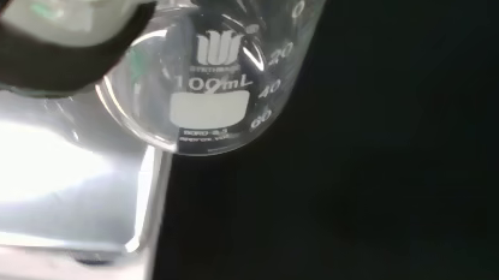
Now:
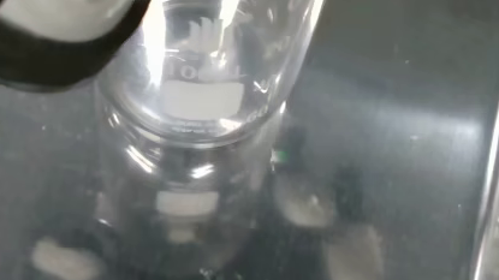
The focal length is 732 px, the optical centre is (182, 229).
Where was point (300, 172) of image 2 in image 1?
[59, 101]
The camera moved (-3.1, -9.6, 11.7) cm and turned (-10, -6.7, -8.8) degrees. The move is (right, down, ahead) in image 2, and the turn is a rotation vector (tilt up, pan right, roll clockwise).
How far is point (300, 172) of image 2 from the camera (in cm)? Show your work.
In image 1: (59, 101)
Lens distortion: small
With the camera's turn undone = (59, 101) rotated by (10, 6.7, 8.8) degrees = (173, -45)
Shift in y = -45 - 172 = -217 px
Pixels from centre = -45 - 229 = -274 px
Depth = (focal length × move down - pixels from centre × move ahead) / shift = (732 × (-9.6) - (-274) × 11.7) / (-217) = (-7027.2 - (-3205.8)) / (-217) = -3821.4 / (-217) = 17.6 cm
